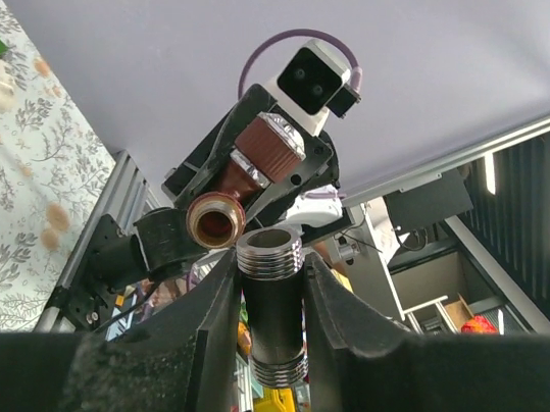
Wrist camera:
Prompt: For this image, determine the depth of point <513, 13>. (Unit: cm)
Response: Depth: 73 centimeters.

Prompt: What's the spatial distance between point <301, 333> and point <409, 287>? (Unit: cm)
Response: Looks like 558 centimeters.

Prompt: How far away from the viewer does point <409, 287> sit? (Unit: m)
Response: Somewhere near 5.30 meters.

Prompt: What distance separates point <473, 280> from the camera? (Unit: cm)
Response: It's 491 centimeters away.

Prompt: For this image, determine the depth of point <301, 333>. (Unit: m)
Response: Maybe 0.13 meters.

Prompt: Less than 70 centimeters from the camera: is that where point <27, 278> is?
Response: yes

